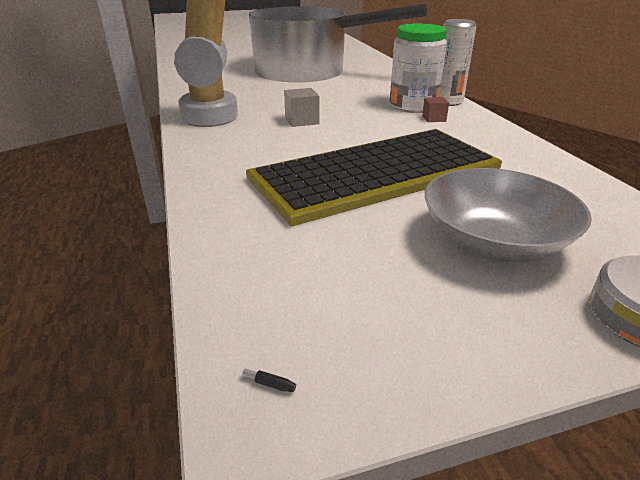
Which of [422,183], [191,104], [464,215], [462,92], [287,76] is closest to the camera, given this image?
[464,215]

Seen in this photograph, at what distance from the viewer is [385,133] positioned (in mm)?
714

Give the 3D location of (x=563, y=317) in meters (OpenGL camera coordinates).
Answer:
(0.197, -0.063, -0.377)

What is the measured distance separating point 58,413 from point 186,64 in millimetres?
1208

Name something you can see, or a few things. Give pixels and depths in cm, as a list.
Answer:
- can (457, 59): 77.7 cm
- keyboard (363, 174): 55.7 cm

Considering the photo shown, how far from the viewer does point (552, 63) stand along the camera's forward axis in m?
3.40

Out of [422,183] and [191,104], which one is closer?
[422,183]

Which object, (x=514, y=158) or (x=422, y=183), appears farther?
(x=514, y=158)

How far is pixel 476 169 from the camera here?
50.6 cm

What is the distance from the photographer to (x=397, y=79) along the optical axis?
30.50 inches

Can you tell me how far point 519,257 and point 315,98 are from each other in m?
0.44

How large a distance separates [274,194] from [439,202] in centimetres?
17.9

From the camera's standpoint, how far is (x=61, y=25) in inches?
116.52

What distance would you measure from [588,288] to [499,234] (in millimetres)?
96

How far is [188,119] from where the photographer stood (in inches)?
28.90

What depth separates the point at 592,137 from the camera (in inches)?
127.50

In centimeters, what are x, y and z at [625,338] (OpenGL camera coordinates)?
(23.0, -7.4, -35.1)

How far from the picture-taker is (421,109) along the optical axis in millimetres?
784
